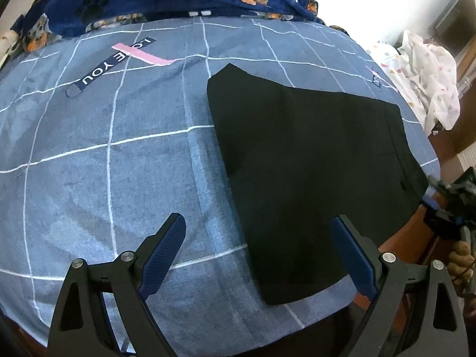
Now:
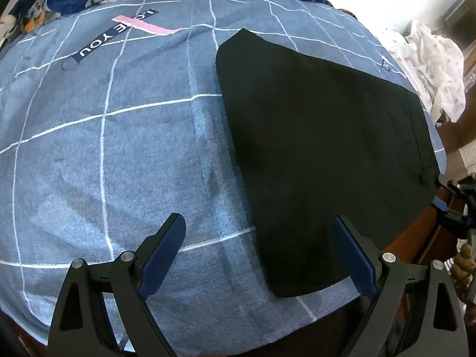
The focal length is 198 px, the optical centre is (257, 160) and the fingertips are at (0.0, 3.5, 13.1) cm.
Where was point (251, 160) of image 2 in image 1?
[242, 186]
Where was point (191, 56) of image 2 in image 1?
[186, 88]
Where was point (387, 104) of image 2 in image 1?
[369, 120]
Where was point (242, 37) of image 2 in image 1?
[229, 72]
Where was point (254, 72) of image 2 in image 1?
[244, 103]
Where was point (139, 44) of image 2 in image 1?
[138, 74]
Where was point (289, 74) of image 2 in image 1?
[274, 104]
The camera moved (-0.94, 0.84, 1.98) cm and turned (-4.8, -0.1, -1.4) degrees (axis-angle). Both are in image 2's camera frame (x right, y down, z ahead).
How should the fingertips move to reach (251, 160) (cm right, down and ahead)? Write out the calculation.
In image 1: (242, 186)
Lens distortion: small
Corrected for the turn = (242, 186) rotated by (4.8, 0.1, 1.4) degrees = (242, 169)
Disparity in x = 242 - 251 = -9 px, too small to triangulate
Depth by eye ≈ 16.2 cm
Right of the camera = (x - centre x) * depth / focal length = (251 - 257) * 16.2 / 198 = -0.5 cm
Down from the camera = (y - centre y) * depth / focal length = (160 - 160) * 16.2 / 198 = 0.0 cm
Offset = (right, down, depth) - fingertips = (-0.5, 0.0, 16.2) - (0.0, 3.5, 13.1) = (-0.5, -3.5, 3.1) cm
Between the fingers? no
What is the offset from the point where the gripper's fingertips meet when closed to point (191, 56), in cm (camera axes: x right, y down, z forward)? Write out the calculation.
In image 1: (186, 88)
Lens distortion: too large to triangulate
Depth by eye ≈ 19.1 cm
Right of the camera ≈ -7.4 cm
Down from the camera ≈ -11.6 cm
Offset = (right, down, depth) - fingertips = (-7.4, -11.6, 19.1) - (0.0, 3.5, 13.1) = (-7.4, -15.1, 6.0) cm
Between the fingers? no
